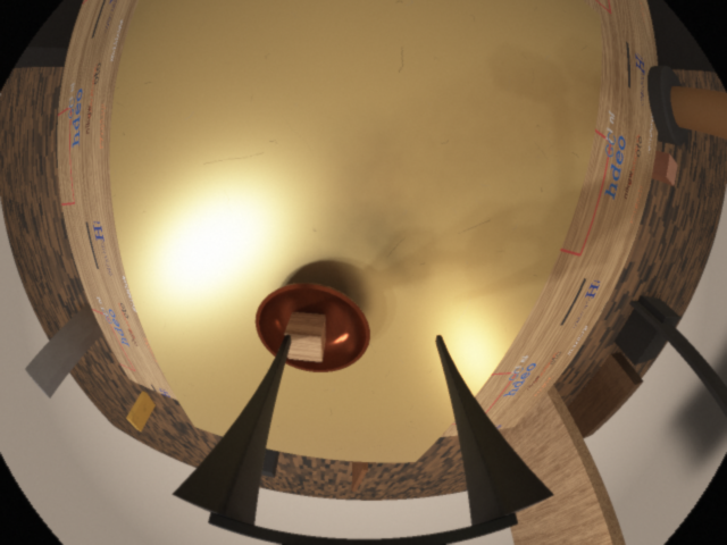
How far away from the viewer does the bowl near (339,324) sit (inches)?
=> The bowl near (339,324) appears at a camera distance of 7.3 inches.
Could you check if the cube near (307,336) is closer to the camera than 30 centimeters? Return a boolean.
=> true
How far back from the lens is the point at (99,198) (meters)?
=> From the viewpoint of this photo, the point at (99,198) is 0.134 meters away.
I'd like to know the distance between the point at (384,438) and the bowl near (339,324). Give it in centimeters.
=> A string stretched from the point at (384,438) to the bowl near (339,324) would measure 21.7 centimeters.
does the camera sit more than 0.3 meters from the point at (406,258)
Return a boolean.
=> false
